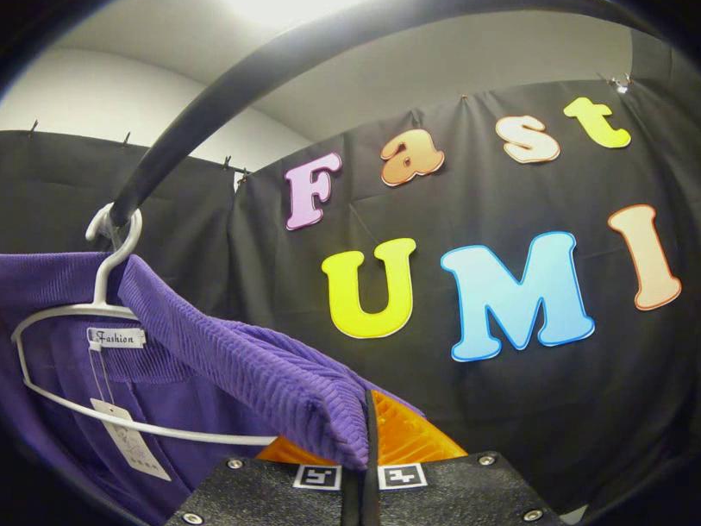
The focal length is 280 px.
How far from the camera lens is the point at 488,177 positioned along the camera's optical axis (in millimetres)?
688

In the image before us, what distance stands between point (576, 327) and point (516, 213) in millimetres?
364

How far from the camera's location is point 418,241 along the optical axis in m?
0.781

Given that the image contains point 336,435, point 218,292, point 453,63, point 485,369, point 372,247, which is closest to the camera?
point 336,435

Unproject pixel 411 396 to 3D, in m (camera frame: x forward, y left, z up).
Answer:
(0.654, -0.162, -0.407)

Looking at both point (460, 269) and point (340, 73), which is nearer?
point (460, 269)

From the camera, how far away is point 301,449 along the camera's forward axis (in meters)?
0.086

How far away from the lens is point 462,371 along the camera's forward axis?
59.8 cm

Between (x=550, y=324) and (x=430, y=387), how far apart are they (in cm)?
35.2

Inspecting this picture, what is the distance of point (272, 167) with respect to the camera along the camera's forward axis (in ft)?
4.399

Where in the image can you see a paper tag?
(130, 449)

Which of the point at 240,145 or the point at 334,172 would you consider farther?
the point at 240,145

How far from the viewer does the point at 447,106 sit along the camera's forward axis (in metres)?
0.839

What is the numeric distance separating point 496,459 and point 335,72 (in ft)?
9.725

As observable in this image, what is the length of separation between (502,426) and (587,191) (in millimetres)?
720

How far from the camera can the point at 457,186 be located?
0.748 metres

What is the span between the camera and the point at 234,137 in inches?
82.68

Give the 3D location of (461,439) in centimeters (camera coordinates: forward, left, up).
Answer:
(53.1, -28.1, -51.4)
